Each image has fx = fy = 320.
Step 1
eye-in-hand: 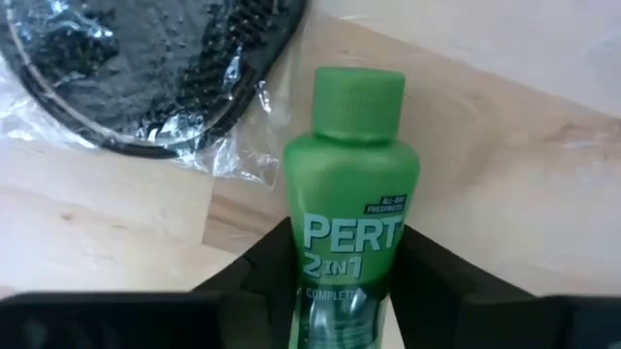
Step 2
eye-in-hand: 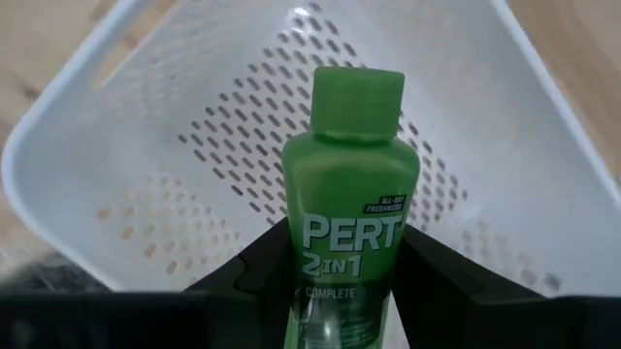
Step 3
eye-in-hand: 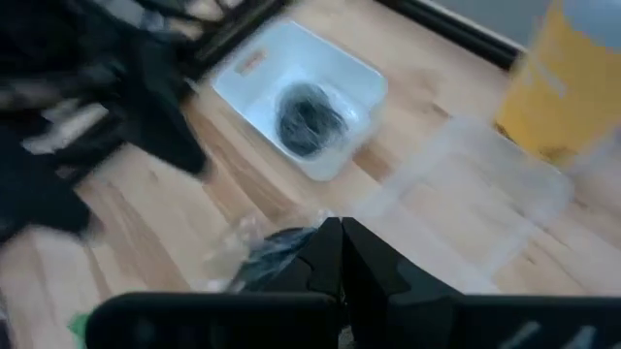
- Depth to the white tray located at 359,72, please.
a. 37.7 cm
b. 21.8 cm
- a
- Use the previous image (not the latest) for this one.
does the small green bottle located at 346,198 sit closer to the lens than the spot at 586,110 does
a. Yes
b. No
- a
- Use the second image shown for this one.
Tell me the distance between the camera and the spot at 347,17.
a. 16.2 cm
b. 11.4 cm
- a
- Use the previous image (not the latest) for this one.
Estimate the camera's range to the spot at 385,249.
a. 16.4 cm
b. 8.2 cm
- b
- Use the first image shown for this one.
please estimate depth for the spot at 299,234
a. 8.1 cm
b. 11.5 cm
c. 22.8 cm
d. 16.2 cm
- a
